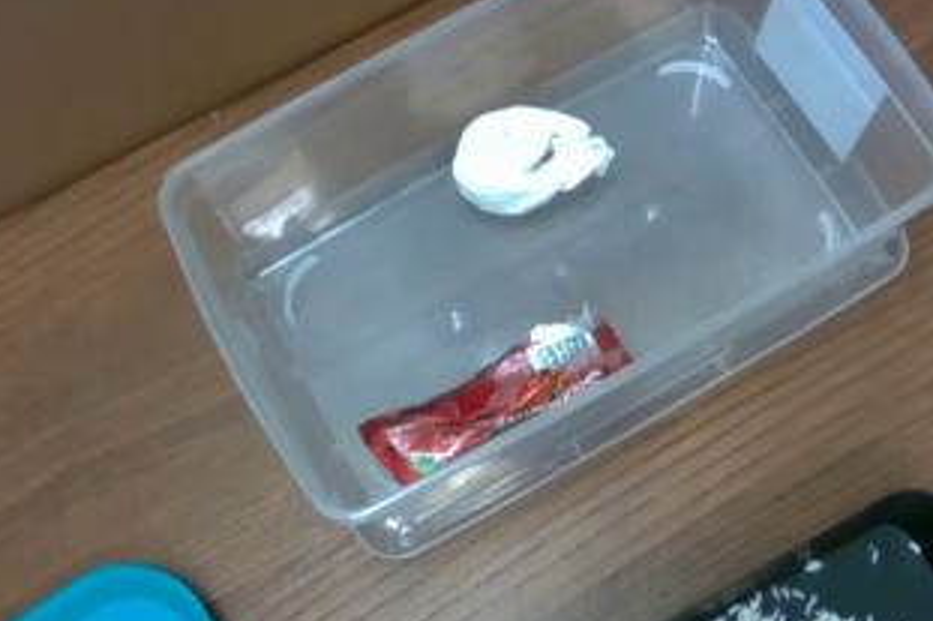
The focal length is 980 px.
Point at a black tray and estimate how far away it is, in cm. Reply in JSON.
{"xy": [907, 574], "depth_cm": 47.0}
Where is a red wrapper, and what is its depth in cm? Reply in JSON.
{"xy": [574, 352], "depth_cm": 49.1}
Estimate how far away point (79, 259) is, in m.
0.544
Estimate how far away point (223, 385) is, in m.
0.520
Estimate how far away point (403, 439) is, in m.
0.480
